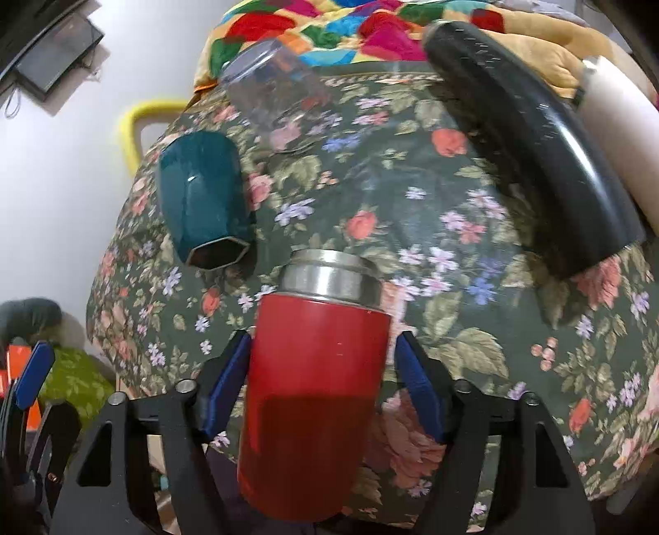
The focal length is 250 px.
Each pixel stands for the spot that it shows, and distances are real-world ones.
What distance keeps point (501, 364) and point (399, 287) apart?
74 millimetres

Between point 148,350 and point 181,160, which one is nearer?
point 181,160

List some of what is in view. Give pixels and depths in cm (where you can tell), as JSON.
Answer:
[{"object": "white flask", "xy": [618, 124]}, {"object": "red cup", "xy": [313, 395], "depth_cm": 8.6}]

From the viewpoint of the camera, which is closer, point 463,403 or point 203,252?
point 463,403

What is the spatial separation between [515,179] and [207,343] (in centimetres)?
24.5

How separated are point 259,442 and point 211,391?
0.04 meters

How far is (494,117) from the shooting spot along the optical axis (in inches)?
3.92

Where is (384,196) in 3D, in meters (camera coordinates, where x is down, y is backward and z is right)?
(-0.047, -0.151, 0.039)

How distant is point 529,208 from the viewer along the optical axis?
0.11 m

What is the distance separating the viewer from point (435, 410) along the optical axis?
0.215 ft

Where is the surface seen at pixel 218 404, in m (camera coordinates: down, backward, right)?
(0.044, -0.071, -0.034)

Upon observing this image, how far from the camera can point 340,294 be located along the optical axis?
99mm

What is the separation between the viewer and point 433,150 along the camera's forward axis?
0.14 metres

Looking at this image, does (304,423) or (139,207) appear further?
(139,207)

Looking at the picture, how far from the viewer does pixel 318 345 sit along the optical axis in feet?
0.29

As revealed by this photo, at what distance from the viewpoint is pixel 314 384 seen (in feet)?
0.28

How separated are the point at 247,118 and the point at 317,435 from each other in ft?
0.69

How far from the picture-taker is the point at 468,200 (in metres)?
0.13
